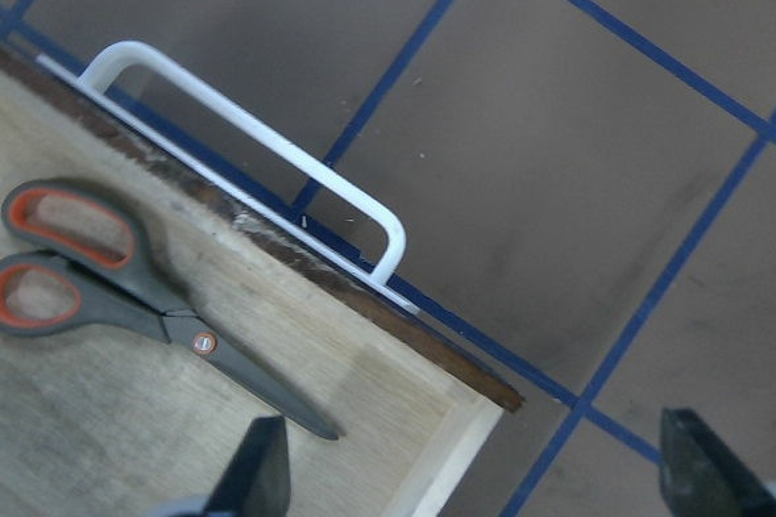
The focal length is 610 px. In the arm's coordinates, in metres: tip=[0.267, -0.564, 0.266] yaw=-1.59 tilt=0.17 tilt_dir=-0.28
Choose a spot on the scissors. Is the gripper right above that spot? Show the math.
Scissors: at (98, 276)
Where the gripper would land: (446, 359)
Offset right in the picture ≈ -0.166 m
Offset up in the picture ≈ 0.034 m
Picture right, in the arm's axes = (cos(yaw), sin(yaw)) = (cos(-1.59), sin(-1.59)) = (-0.019, -1.000)
Picture up, in the arm's axes = (-sin(yaw), cos(yaw)) = (1.000, -0.019)
Move = offset right · picture right + offset up · picture up = -0.166 · (-0.019, -1.000) + 0.034 · (1.000, -0.019) = (0.037, 0.165) m
Goal = tip + move = (0.267, -0.564) + (0.037, 0.165) = (0.304, -0.399) m
Distance to move = √(0.037² + 0.165²) = 0.169 m
Lined up (within 0.02 m)? 0.169 ≥ 0.02, so no
